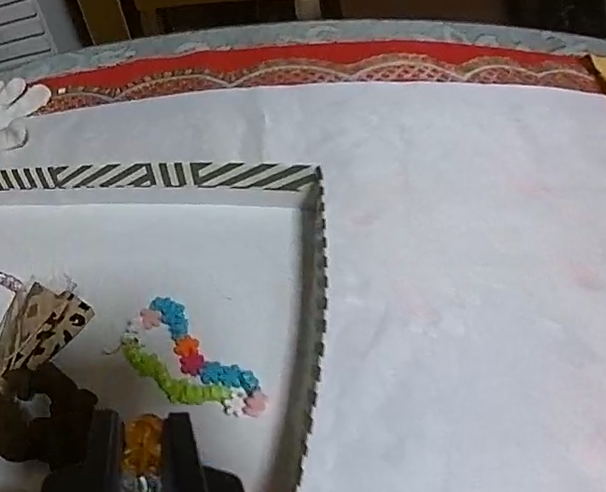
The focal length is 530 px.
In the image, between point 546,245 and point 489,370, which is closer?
point 489,370

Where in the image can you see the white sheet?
(496, 306)

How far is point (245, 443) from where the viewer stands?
0.784 feet

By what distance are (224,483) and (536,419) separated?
0.22 m

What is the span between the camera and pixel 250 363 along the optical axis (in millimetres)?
268

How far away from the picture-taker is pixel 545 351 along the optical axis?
10.89 inches

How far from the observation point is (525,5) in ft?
2.65

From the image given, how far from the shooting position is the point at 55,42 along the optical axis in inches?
38.76

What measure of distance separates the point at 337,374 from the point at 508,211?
0.17 m

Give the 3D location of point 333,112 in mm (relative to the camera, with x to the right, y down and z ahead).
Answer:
(28, -105, 411)

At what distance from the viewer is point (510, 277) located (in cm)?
30.9

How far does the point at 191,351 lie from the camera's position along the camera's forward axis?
270 mm

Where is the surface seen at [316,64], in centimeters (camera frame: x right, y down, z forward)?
(2.0, -16.4, 46.0)

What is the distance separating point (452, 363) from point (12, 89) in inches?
17.93

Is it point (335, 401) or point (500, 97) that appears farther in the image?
point (500, 97)

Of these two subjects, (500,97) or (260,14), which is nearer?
(500,97)

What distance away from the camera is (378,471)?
0.23m

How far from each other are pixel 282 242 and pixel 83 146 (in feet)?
0.65
